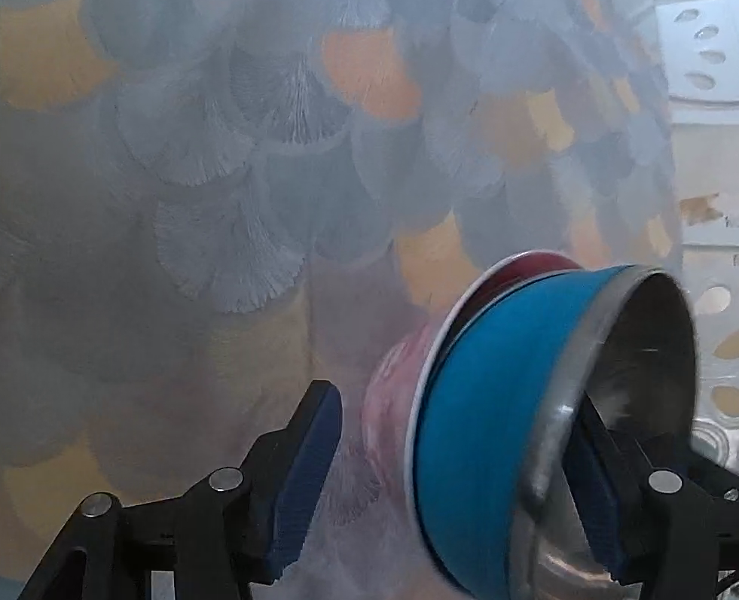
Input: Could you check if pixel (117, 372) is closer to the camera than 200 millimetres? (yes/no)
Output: yes
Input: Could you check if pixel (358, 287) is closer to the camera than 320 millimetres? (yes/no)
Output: yes
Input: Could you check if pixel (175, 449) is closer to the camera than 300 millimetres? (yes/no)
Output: yes
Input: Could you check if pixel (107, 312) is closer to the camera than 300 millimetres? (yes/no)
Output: yes
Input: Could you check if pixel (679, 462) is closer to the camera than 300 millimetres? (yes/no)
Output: yes
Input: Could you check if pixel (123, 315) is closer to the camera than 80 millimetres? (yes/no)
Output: no
